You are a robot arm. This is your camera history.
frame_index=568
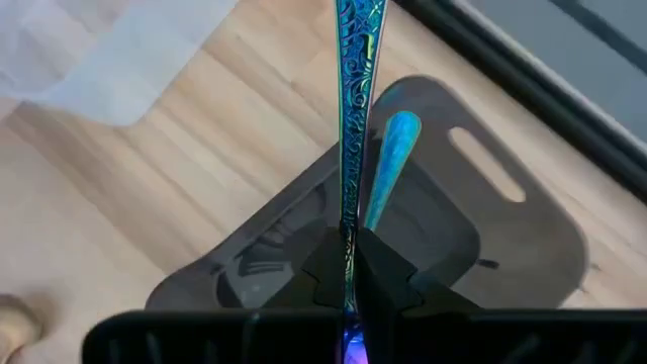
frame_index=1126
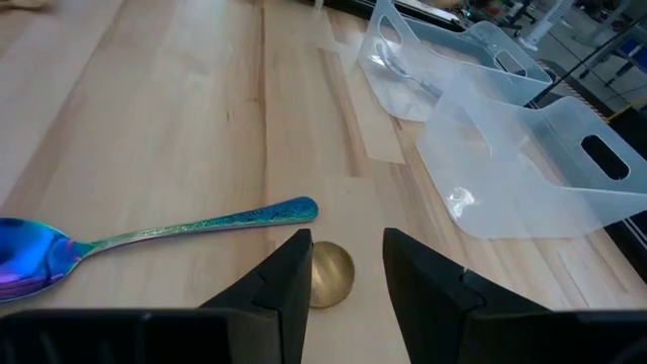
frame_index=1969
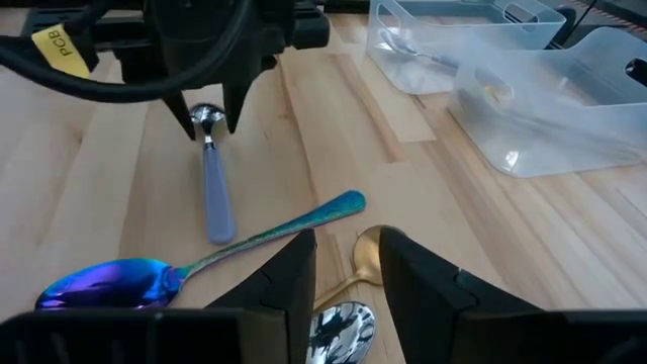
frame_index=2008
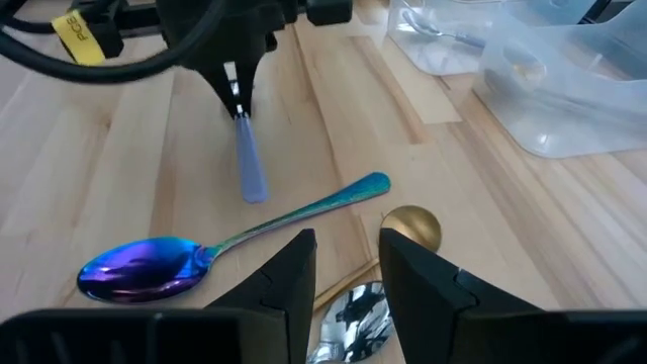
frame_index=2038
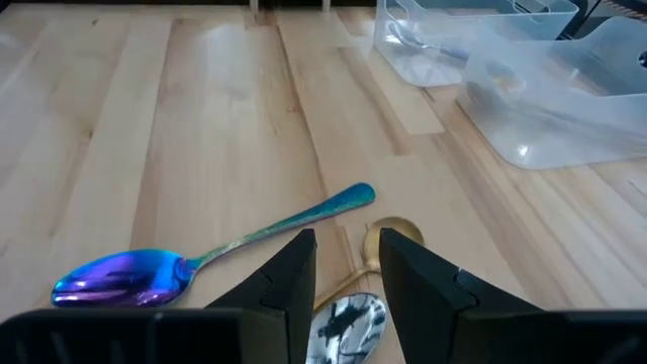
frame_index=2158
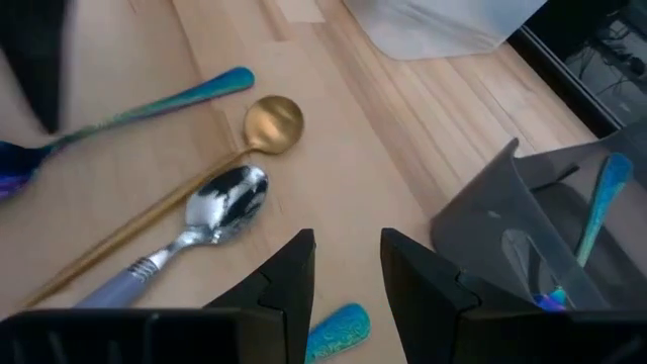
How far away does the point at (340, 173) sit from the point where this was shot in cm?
23.2 centimetres
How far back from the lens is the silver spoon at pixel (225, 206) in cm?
18.0 centimetres
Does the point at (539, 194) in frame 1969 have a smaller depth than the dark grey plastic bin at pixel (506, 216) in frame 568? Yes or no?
No
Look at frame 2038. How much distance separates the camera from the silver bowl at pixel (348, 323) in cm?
18.2 centimetres
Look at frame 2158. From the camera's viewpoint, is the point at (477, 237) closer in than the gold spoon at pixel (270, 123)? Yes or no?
Yes
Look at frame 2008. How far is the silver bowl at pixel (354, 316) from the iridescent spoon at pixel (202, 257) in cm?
9.6 centimetres
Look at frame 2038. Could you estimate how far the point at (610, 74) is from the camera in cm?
36.4 centimetres
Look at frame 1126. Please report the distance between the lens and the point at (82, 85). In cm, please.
23.6 centimetres
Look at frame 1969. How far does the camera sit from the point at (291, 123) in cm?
32.0 centimetres
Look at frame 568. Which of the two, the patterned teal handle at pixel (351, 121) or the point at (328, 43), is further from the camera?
The point at (328, 43)
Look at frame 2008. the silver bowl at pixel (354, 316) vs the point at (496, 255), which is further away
The point at (496, 255)
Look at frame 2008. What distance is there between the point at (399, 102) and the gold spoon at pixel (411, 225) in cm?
16.2 centimetres
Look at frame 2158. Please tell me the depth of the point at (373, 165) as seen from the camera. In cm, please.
24.5 centimetres
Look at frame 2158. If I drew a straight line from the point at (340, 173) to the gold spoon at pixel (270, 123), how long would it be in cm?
5.9 centimetres
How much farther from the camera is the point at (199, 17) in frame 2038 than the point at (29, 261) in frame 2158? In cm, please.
29.3 centimetres
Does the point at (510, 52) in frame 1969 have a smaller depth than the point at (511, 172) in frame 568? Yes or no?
No
